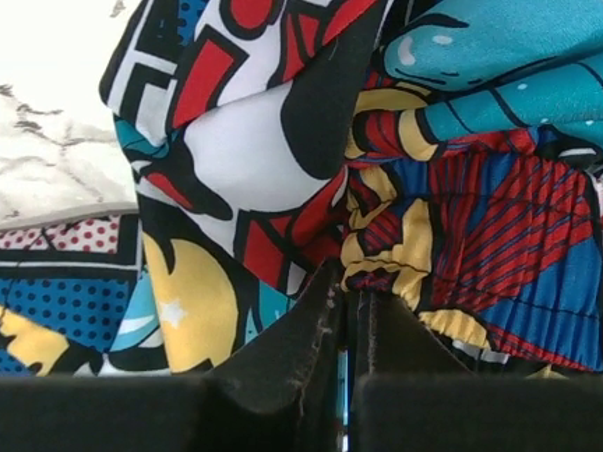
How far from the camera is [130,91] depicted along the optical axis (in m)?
0.145

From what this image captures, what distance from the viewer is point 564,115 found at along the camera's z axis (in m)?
0.112

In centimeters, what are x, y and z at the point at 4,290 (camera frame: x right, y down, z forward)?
(-7.7, 1.7, 17.1)

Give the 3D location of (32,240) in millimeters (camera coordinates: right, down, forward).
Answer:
(-70, 4, 171)

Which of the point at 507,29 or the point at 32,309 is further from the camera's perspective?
the point at 32,309

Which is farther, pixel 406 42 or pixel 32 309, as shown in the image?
pixel 32 309

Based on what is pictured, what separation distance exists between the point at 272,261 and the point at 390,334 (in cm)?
5.0

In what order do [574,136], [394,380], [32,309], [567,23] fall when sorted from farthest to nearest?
[32,309], [574,136], [567,23], [394,380]

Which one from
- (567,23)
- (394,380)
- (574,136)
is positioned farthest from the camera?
(574,136)

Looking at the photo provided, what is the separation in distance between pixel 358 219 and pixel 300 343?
5.1cm

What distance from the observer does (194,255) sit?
0.475ft

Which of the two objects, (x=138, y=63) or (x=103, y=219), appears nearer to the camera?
(x=138, y=63)

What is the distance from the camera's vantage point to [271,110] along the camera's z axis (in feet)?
0.384

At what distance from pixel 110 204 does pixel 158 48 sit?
52mm

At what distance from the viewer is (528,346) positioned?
4.79 inches

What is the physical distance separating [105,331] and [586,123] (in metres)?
0.132

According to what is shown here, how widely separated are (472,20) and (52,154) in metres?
0.115

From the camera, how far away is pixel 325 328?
0.098m

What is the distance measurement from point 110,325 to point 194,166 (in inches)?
2.43

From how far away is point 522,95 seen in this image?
113 mm

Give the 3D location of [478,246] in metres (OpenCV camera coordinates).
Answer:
(0.038, 0.004, 0.126)

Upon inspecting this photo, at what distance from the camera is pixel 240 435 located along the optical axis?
4.3cm

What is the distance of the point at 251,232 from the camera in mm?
134
